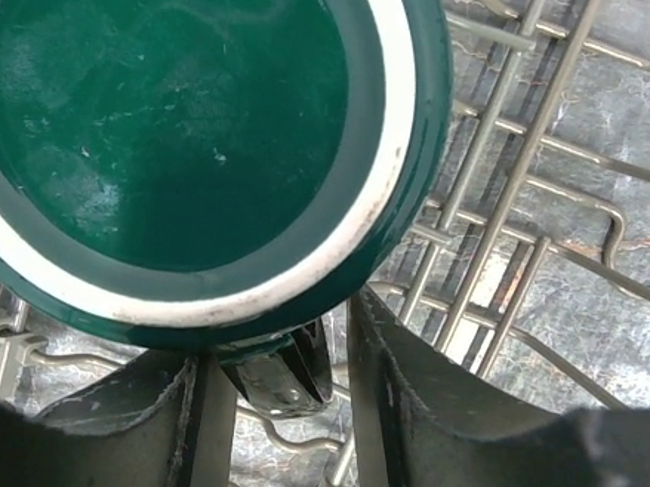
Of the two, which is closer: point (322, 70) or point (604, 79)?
point (322, 70)

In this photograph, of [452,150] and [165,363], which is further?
[452,150]

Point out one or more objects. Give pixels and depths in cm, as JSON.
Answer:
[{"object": "dark green mug", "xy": [166, 91], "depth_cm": 8.6}]

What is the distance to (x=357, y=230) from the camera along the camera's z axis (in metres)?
0.08

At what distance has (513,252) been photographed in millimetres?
181

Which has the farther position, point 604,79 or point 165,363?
point 604,79

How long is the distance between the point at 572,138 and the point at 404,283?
0.07 m

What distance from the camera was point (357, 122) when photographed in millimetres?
84

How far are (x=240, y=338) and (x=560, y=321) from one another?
0.435 ft

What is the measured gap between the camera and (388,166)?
8.3 cm

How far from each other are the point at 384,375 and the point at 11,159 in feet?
0.22

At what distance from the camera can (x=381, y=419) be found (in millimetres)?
85

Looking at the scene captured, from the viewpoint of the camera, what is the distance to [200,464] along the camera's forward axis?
8.7 cm

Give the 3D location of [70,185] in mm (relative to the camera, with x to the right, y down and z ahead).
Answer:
(-39, -9, 87)

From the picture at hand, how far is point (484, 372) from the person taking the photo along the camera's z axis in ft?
0.62

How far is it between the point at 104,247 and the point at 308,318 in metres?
0.03

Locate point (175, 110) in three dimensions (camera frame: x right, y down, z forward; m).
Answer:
(-0.023, -0.020, 0.087)

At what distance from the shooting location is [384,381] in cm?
8.8
